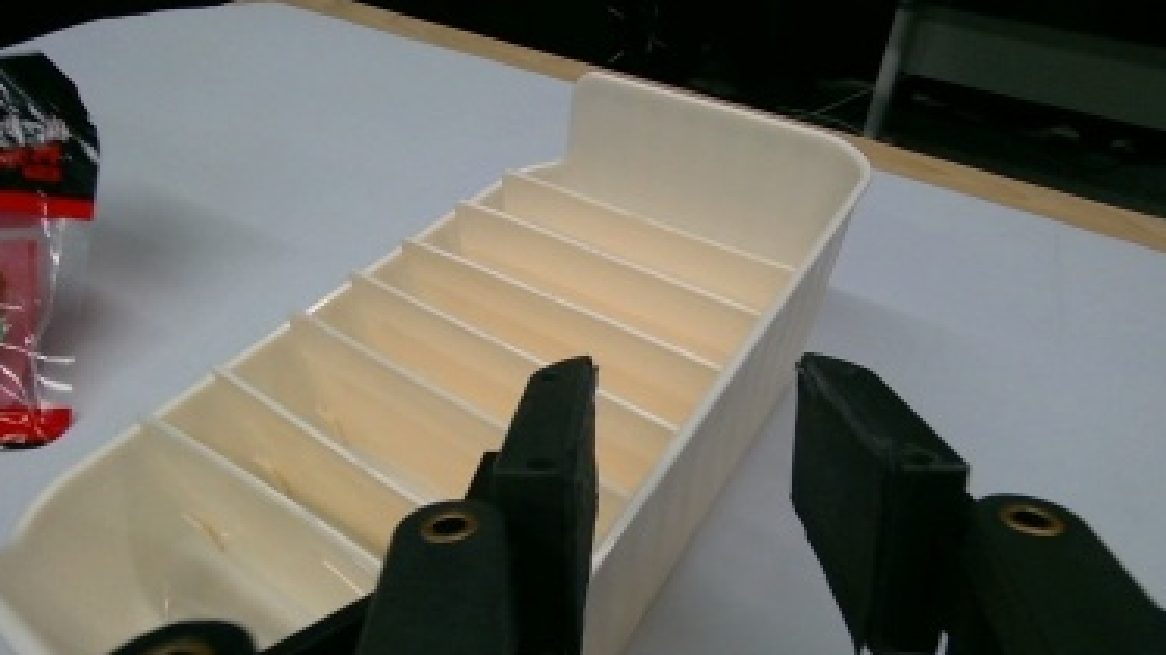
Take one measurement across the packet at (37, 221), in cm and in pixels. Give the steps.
Actual size: about 14.0 cm
Endpoints: (37, 54), (37, 444)
Apparent size = 444 - 54 = 390 px
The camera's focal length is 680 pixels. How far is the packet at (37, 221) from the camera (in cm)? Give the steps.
Distance = focal length * actual size / apparent size = 680 * 14.0 / 390 = 24.4 cm
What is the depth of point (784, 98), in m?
1.890
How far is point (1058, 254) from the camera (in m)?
0.350
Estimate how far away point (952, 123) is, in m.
1.910
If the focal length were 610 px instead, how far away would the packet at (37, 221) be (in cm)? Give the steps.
Distance = focal length * actual size / apparent size = 610 * 14.0 / 390 = 21.9 cm
